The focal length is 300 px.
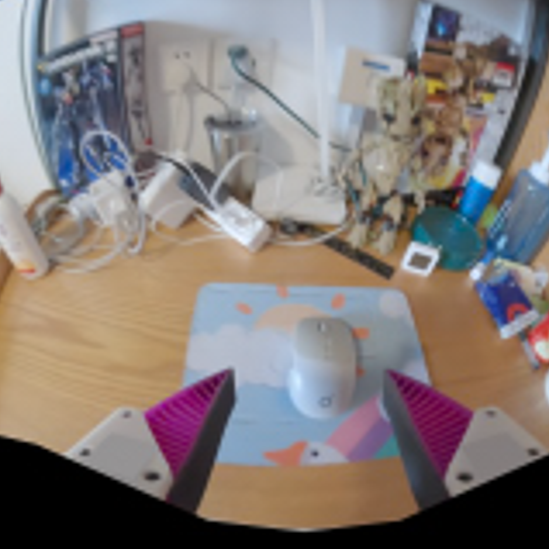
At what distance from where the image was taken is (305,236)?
38.1cm

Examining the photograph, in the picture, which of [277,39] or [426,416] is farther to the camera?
[277,39]

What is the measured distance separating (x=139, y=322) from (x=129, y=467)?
24.6 centimetres

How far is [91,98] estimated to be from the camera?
0.297 meters

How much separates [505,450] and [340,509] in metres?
0.180

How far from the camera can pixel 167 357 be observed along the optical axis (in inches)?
10.72

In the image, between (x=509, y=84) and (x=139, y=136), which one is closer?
(x=509, y=84)

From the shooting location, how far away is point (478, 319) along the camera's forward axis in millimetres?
304

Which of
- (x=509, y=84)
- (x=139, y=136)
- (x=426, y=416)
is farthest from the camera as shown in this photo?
(x=139, y=136)

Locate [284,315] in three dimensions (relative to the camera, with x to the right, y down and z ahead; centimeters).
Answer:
(1.0, 4.2, 30.6)

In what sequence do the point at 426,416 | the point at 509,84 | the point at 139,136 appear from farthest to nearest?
the point at 139,136 → the point at 509,84 → the point at 426,416

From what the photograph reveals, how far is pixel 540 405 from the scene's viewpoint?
0.216 meters

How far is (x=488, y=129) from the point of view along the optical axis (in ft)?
1.029

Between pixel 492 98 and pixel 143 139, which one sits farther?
pixel 143 139

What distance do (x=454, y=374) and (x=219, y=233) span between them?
1.059 ft

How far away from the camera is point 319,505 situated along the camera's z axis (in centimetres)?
18.5

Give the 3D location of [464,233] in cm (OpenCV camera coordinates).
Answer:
(26.7, -5.6, 36.4)

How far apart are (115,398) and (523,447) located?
29.8cm

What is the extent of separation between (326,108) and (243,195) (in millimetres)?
170

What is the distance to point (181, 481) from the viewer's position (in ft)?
0.235

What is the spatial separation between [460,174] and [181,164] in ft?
1.304

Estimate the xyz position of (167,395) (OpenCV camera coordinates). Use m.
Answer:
(-0.099, 0.110, 0.247)

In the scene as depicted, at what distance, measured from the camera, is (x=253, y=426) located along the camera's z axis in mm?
232
